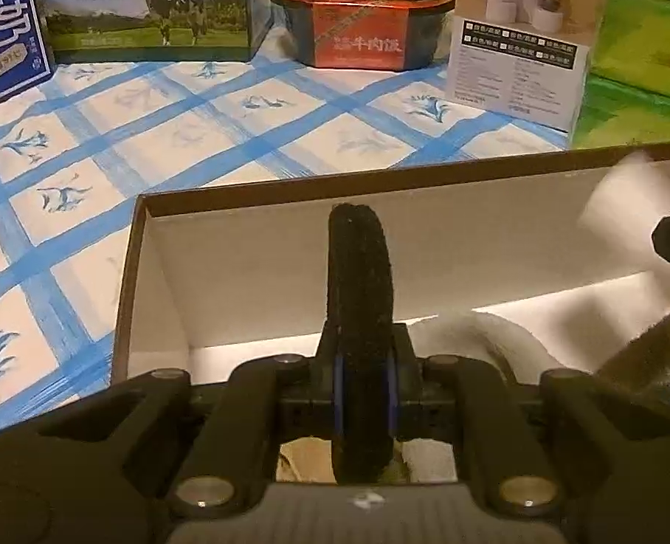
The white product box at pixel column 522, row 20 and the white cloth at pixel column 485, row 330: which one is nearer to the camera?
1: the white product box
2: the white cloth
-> 2
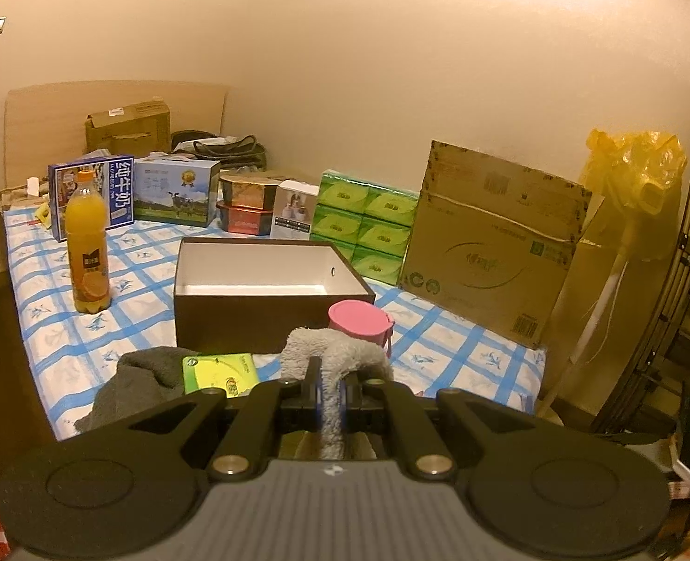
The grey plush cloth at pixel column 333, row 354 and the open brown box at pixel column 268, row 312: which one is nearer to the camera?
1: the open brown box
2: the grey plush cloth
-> 2
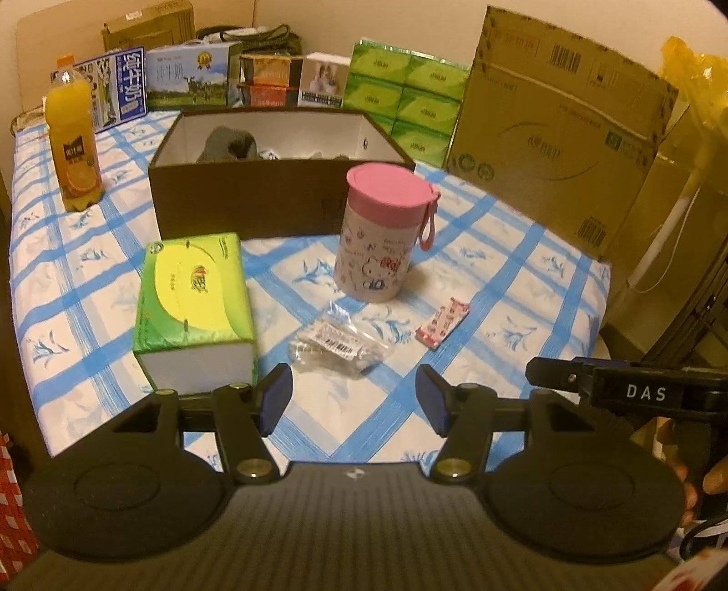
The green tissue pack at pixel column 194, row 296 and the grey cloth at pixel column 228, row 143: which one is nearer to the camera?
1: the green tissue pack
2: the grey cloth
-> 1
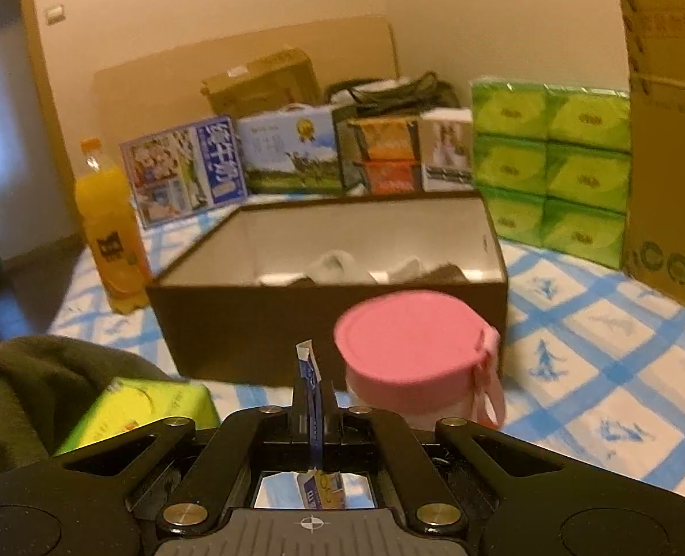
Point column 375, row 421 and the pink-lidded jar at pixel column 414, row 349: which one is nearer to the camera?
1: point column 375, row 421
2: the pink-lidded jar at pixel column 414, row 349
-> 1
